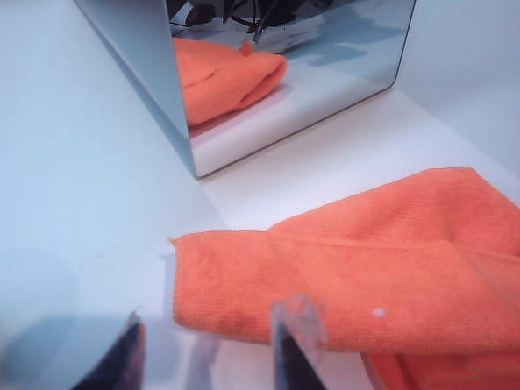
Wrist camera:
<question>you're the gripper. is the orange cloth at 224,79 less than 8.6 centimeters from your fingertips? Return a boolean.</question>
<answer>false</answer>
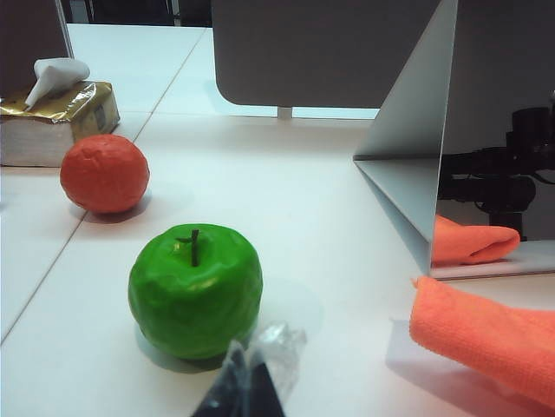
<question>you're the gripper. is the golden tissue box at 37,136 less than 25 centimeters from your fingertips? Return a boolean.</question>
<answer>false</answer>
